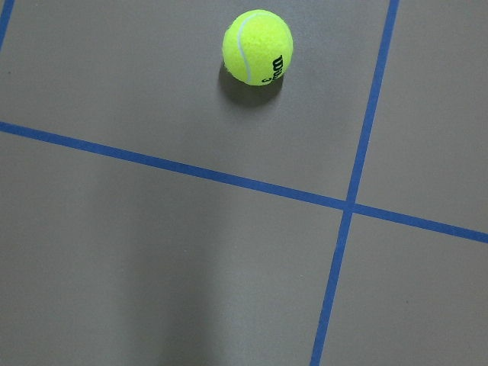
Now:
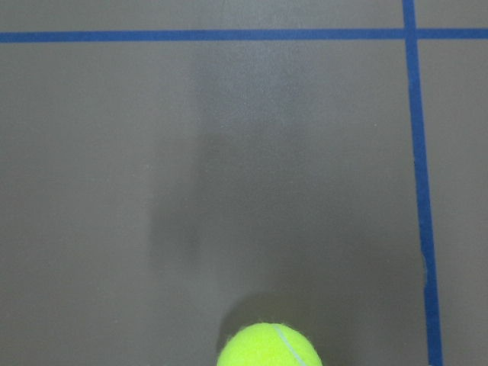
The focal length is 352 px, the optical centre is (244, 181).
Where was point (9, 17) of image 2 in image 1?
[26, 113]
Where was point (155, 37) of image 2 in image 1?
[146, 162]
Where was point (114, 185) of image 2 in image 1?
[93, 279]
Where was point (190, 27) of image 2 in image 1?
[177, 159]
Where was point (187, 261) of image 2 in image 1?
[138, 348]
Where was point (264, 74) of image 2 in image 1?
[227, 214]
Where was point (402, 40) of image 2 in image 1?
[342, 211]
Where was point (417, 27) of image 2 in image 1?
[356, 202]
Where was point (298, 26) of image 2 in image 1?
[264, 179]
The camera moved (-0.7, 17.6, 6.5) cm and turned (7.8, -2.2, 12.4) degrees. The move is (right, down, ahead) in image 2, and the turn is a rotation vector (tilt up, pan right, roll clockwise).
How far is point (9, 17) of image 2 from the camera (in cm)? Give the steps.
Same point in image 1: (26, 113)
Lens distortion: small
With the camera's turn undone = (26, 113) rotated by (-7.8, 2.2, -12.4) degrees = (42, 208)
Parallax in y = 208 − 17 = 191 px
Pixels from centre = 208 − 181 = 27 px
Depth = (focal length × move down − pixels from centre × move ahead) ÷ parallax = (352 × 17.6 − 27 × 6.5) ÷ 191 = (6195.2 − 175.5) ÷ 191 = 6019.7 ÷ 191 = 31.5 cm
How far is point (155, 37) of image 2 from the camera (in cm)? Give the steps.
Same point in image 1: (146, 162)
Lens distortion: small
With the camera's turn undone = (146, 162) rotated by (-7.8, 2.2, -12.4) degrees = (163, 230)
Parallax in y = 230 − 37 = 193 px
Pixels from centre = 230 − 181 = 49 px
Depth = (focal length × move down − pixels from centre × move ahead) ÷ parallax = (352 × 17.6 − 49 × 6.5) ÷ 193 = (6195.2 − 318.5) ÷ 193 = 5876.7 ÷ 193 = 30.4 cm
